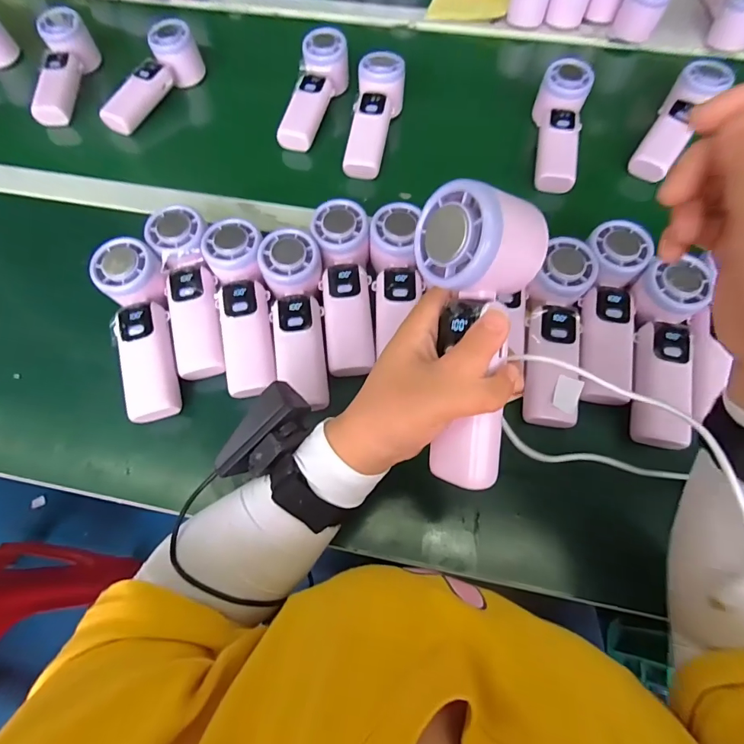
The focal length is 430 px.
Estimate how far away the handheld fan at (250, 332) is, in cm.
39.5
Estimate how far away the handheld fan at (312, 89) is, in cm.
54.6
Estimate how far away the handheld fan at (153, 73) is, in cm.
54.8
